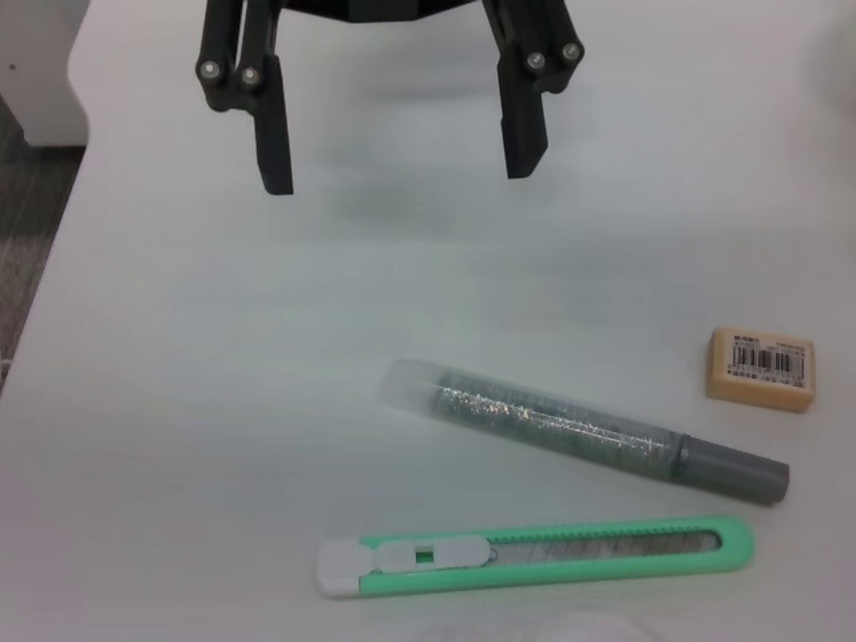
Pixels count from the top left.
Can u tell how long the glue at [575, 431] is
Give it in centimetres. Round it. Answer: 13
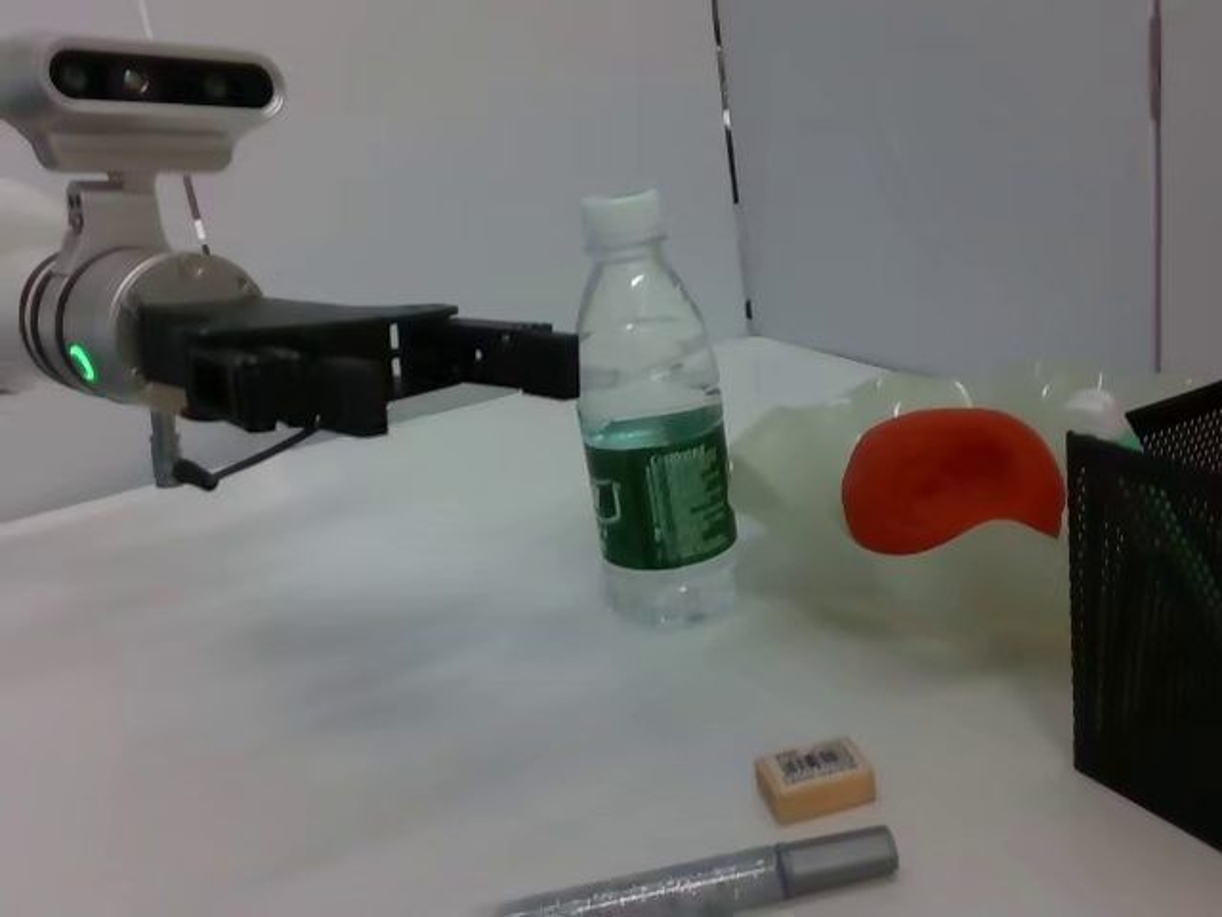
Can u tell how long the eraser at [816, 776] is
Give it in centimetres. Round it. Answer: 3
